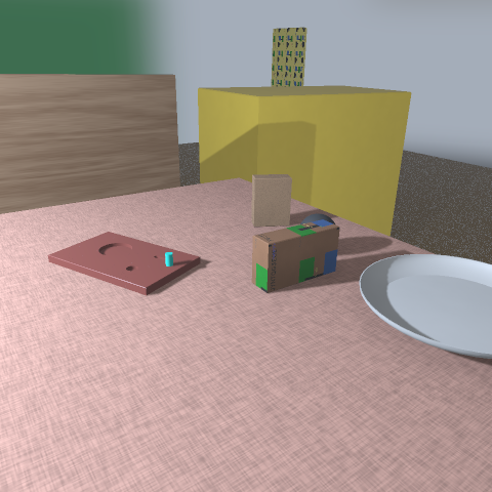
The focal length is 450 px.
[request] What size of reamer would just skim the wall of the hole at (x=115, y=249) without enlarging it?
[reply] 1.4 inches
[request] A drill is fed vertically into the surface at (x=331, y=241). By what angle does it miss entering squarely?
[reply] 90°
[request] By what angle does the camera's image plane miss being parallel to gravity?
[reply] 23°
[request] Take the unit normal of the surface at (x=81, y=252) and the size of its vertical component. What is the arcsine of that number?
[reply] 90°
